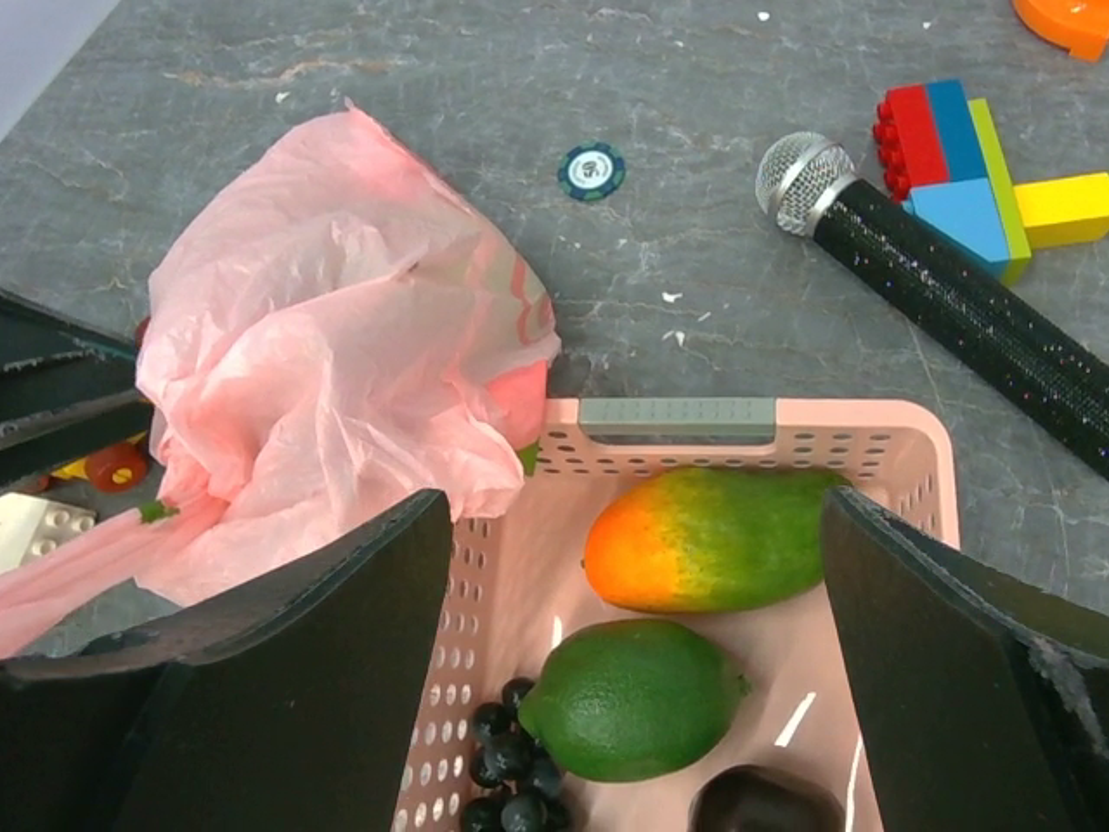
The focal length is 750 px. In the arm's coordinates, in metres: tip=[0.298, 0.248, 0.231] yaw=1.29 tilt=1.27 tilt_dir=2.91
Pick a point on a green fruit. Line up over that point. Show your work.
Green fruit: at (628, 699)
Spot straight below the gripper: (700, 616)
Gap right in the image ~ -0.027 m
Gap up in the image ~ -0.034 m
Image right, in the arm's axes = (cos(yaw), sin(yaw)) = (cos(1.29), sin(1.29)) = (0.277, 0.961)
Image up, in the arm's axes = (-sin(yaw), cos(yaw)) = (-0.961, 0.277)
Move = gap right * image right + gap up * image up = -0.027 * (0.277, 0.961) + (-0.034) * (-0.961, 0.277) = (0.025, -0.035) m
Goal = tip + move = (0.298, 0.248) + (0.025, -0.035) = (0.323, 0.213) m
Distance to move = sqrt(0.025**2 + (-0.035)**2) = 0.043 m
Lined up to begin with (within 0.02 m)? 0.043 >= 0.02, so no
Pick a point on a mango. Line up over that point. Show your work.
Mango: at (707, 538)
Spot straight below the gripper: (700, 616)
Gap right in the image ~ 0.005 m
Gap up in the image ~ 0.029 m
Image right, in the arm's axes = (cos(yaw), sin(yaw)) = (cos(1.29), sin(1.29)) = (0.277, 0.961)
Image up, in the arm's axes = (-sin(yaw), cos(yaw)) = (-0.961, 0.277)
Move = gap right * image right + gap up * image up = 0.005 * (0.277, 0.961) + 0.029 * (-0.961, 0.277) = (-0.026, 0.013) m
Goal = tip + move = (0.298, 0.248) + (-0.026, 0.013) = (0.272, 0.261) m
Distance to move = sqrt((-0.026)**2 + 0.013**2) = 0.029 m
Lined up to begin with (within 0.02 m)? 0.029 >= 0.02, so no
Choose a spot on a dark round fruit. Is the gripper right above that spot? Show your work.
Dark round fruit: at (768, 801)
Spot straight below the gripper: (700, 616)
Gap right in the image ~ 0.024 m
Gap up in the image ~ -0.069 m
Image right, in the arm's axes = (cos(yaw), sin(yaw)) = (cos(1.29), sin(1.29)) = (0.277, 0.961)
Image up, in the arm's axes = (-sin(yaw), cos(yaw)) = (-0.961, 0.277)
Move = gap right * image right + gap up * image up = 0.024 * (0.277, 0.961) + (-0.069) * (-0.961, 0.277) = (0.073, 0.004) m
Goal = tip + move = (0.298, 0.248) + (0.073, 0.004) = (0.371, 0.252) m
Distance to move = sqrt(0.073**2 + 0.004**2) = 0.073 m
Lined up (within 0.02 m)? 0.073 >= 0.02, so no
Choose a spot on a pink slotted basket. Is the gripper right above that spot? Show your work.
Pink slotted basket: at (673, 420)
Spot straight below the gripper: (700, 616)
Gap right in the image ~ -0.006 m
Gap up in the image ~ 0.070 m
Image right, in the arm's axes = (cos(yaw), sin(yaw)) = (cos(1.29), sin(1.29)) = (0.277, 0.961)
Image up, in the arm's axes = (-sin(yaw), cos(yaw)) = (-0.961, 0.277)
Move = gap right * image right + gap up * image up = -0.006 * (0.277, 0.961) + 0.070 * (-0.961, 0.277) = (-0.069, 0.014) m
Goal = tip + move = (0.298, 0.248) + (-0.069, 0.014) = (0.229, 0.262) m
Distance to move = sqrt((-0.069)**2 + 0.014**2) = 0.070 m
Lined up (within 0.02 m)? 0.070 >= 0.02, so no
